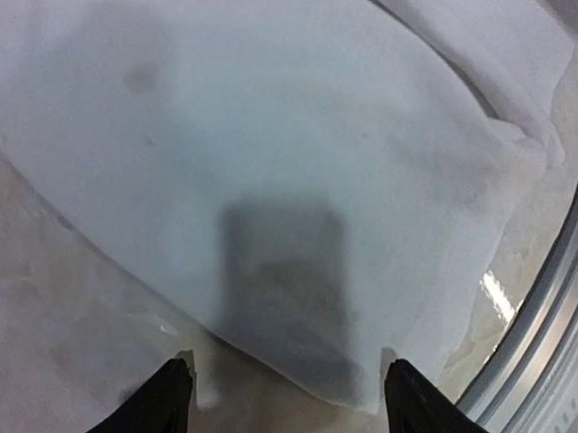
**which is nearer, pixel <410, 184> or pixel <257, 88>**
pixel <257, 88>

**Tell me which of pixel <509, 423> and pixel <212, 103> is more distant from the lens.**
pixel <509, 423>

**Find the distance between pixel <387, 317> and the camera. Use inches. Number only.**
4.6

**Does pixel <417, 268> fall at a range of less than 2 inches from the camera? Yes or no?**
No

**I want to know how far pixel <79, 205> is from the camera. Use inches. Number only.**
3.4

